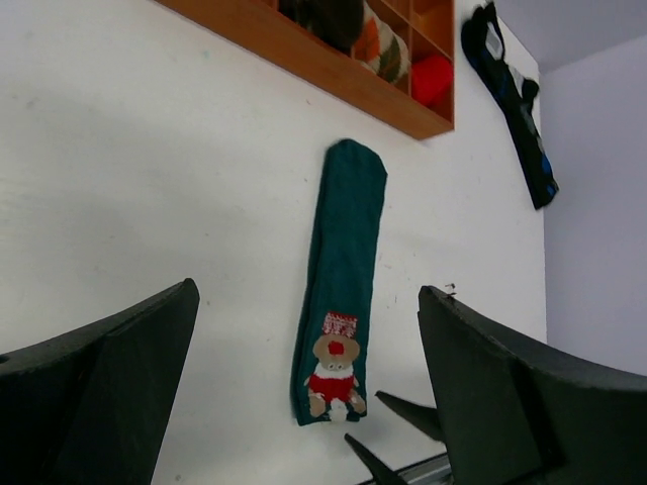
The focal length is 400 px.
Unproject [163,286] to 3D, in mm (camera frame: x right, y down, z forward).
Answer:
(-108, 28, 269)

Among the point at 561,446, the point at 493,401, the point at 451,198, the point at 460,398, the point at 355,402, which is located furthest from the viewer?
the point at 451,198

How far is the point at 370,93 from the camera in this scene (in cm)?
38.8

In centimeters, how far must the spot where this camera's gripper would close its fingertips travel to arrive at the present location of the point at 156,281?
15.8

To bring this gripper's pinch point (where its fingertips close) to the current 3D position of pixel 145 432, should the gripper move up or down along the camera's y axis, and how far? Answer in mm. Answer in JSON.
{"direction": "down", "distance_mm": 34}

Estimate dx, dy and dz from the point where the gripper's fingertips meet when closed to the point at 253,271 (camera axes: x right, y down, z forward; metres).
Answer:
(-0.049, 0.003, 0.168)

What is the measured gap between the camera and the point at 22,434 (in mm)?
65

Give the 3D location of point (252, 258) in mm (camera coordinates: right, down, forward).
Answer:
(-56, 10, 317)

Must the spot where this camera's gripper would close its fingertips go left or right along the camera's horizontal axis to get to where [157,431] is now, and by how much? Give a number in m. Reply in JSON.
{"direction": "left", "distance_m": 0.043}

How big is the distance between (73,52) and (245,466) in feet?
1.015

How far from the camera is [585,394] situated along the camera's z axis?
0.182 feet

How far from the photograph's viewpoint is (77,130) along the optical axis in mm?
240

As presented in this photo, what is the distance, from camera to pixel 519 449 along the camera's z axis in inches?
2.92

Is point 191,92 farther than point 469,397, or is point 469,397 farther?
point 191,92

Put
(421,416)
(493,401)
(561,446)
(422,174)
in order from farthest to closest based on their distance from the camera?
(422,174) > (421,416) > (493,401) > (561,446)

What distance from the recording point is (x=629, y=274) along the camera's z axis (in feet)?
2.240

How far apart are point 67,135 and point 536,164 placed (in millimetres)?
737

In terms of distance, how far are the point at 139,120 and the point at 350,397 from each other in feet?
0.928

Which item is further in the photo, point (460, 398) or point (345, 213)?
point (345, 213)

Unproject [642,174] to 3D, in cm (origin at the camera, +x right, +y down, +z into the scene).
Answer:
(56.7, -12.5, 69.2)

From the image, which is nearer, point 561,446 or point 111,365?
point 561,446

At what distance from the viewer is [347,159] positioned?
0.379m

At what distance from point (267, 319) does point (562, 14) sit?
758 millimetres

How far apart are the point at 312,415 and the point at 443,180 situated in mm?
345

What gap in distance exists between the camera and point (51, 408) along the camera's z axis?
7.1 cm

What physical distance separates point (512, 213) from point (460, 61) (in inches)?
10.27

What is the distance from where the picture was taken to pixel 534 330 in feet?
2.276
